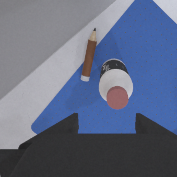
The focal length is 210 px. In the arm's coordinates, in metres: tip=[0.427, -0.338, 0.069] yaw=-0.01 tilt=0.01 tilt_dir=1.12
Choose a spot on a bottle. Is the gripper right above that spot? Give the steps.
Bottle: pixel (115, 83)
Going straight down, the gripper lands at: (106, 75)
Gap right in the picture ~ 0.013 m
Gap up in the picture ~ -0.006 m
Picture right, in the arm's axes = (cos(yaw), sin(yaw)) = (cos(-0.01), sin(-0.01)) = (1.000, -0.010)
Picture up, in the arm's axes = (-sin(yaw), cos(yaw)) = (0.010, 1.000)
Move = gap right * picture right + gap up * picture up = 0.013 * (1.000, -0.010) + (-0.006) * (0.010, 1.000) = (0.013, -0.006) m
Target = tip + move = (0.427, -0.338) + (0.013, -0.006) = (0.440, -0.344) m
Distance to move = sqrt(0.013**2 + (-0.006)**2) = 0.014 m
Lined up (within 0.02 m)? 0.014 < 0.02, so yes
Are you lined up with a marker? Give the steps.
Marker: pixel (89, 57)
Going straight down, the gripper lands at: (106, 75)
Gap right in the picture ~ -0.034 m
Gap up in the picture ~ 0.012 m
Picture right, in the arm's axes = (cos(yaw), sin(yaw)) = (cos(-0.01), sin(-0.01)) = (1.000, -0.010)
Picture up, in the arm's axes = (-sin(yaw), cos(yaw)) = (0.010, 1.000)
Move = gap right * picture right + gap up * picture up = -0.034 * (1.000, -0.010) + 0.012 * (0.010, 1.000) = (-0.034, 0.012) m
Target = tip + move = (0.427, -0.338) + (-0.034, 0.012) = (0.393, -0.326) m
Distance to move = sqrt((-0.034)**2 + 0.012**2) = 0.036 m
Lined up (within 0.02 m)? 0.036 >= 0.02, so no
